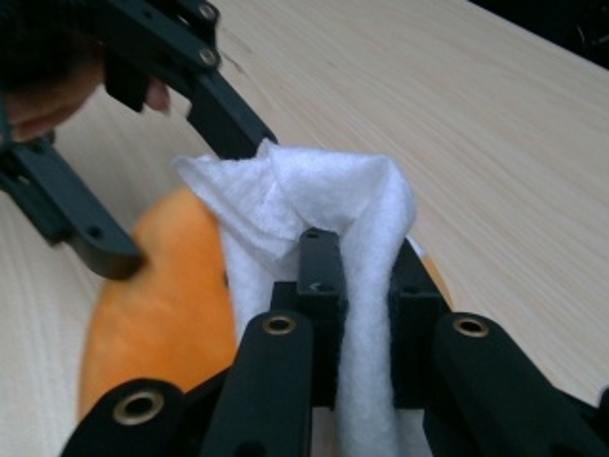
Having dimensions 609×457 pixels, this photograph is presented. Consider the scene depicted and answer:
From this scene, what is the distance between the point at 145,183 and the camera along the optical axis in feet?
0.902

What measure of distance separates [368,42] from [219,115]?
13.22 inches

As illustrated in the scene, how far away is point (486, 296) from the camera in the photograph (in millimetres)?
233

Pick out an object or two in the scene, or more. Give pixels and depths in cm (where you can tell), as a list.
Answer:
- plush (162, 307)
- folded white wipe (324, 191): 11.1 cm

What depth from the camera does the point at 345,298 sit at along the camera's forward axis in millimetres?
80

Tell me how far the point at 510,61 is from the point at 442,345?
44.6 cm

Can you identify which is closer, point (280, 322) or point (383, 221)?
point (280, 322)

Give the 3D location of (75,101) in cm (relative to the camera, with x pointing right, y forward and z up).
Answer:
(-10.1, 18.1, 5.6)

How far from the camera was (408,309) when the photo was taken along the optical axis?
7.4cm

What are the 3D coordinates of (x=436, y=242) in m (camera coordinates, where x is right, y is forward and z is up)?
(0.082, 0.257, -0.009)

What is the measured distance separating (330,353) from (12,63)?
0.161 meters

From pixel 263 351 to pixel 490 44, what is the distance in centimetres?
48.5

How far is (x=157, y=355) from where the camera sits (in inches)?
3.58

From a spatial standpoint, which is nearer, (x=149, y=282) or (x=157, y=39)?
(x=149, y=282)

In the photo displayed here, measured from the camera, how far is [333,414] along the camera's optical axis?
0.249ft

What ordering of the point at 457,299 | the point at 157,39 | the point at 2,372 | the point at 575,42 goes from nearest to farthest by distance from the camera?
1. the point at 157,39
2. the point at 2,372
3. the point at 457,299
4. the point at 575,42

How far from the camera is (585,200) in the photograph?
291 mm

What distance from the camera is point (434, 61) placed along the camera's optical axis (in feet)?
1.344
